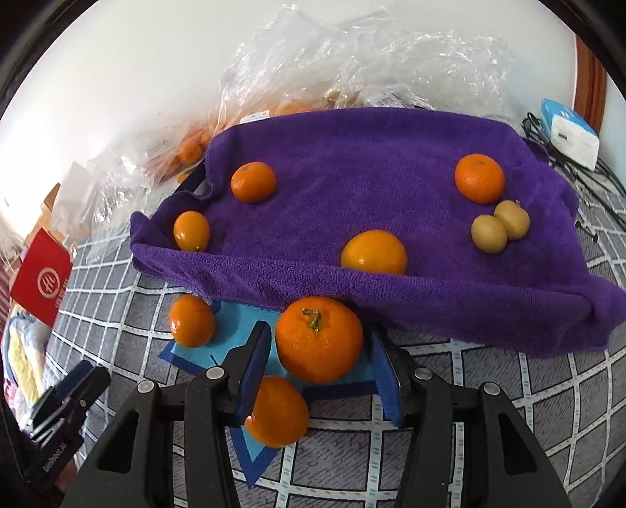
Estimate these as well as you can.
Between the small yellow fruit near (488, 230) and the large orange near (318, 332), the tinier object in reality is the small yellow fruit.
In this photo, the way the small yellow fruit near (488, 230) must go, left or right, to reach the large orange near (318, 332) is left.
If the robot picked up the small yellow fruit near (488, 230), it would carry it to the purple towel near (353, 172) by moving it to the left in the frame.
The answer for where the purple towel near (353, 172) is vertically in the image relative to the large orange near (318, 332) is up.
the depth move for the purple towel near (353, 172) to reach the large orange near (318, 332), relative to the camera, is closer
Toward the small yellow fruit near (488, 230), the large orange near (318, 332) must move in the image in this vertical direction: up.
